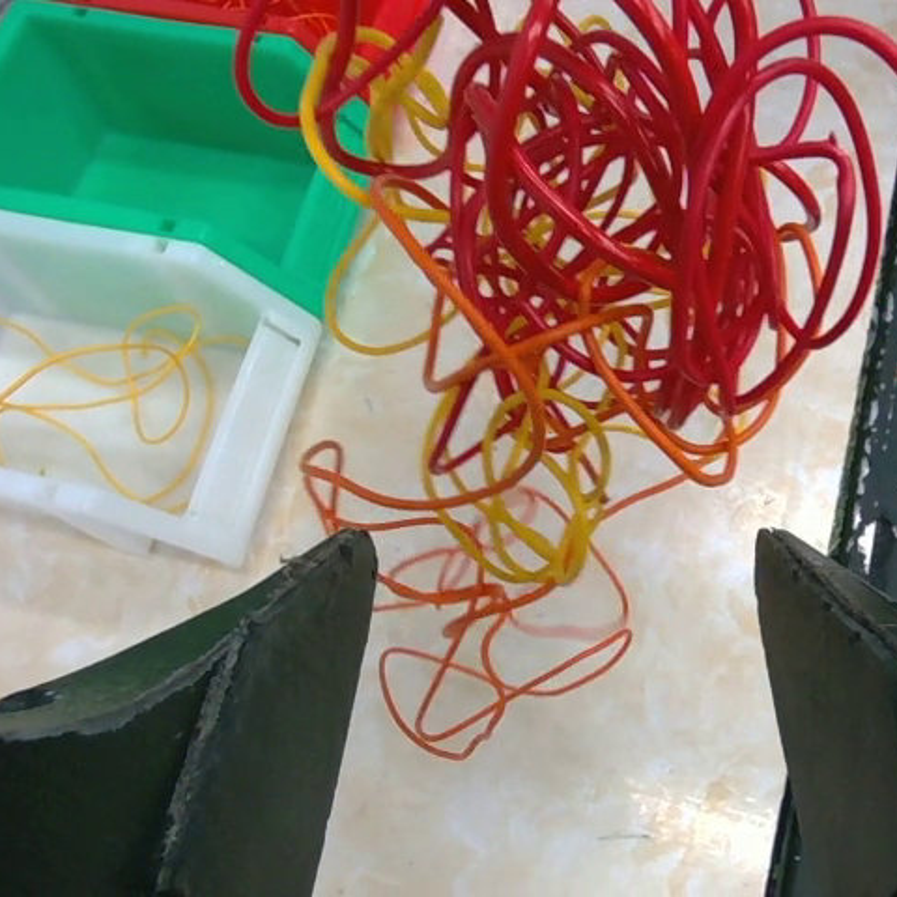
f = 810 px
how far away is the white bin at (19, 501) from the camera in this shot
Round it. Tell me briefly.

Around 30 cm.

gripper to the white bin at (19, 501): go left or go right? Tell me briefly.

Left, I think.

